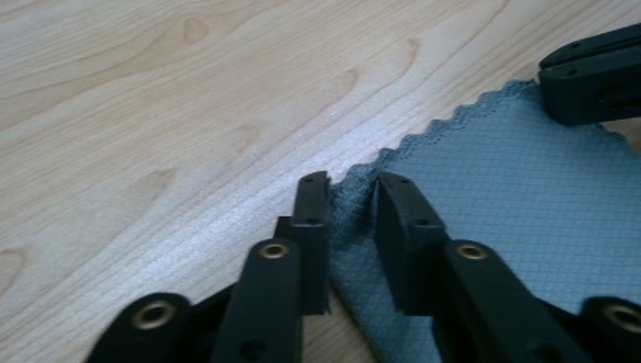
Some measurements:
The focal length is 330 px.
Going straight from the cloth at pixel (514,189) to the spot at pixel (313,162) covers 6.6 cm.
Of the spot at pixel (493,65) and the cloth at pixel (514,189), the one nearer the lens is the cloth at pixel (514,189).
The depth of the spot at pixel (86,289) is 10.1 cm.
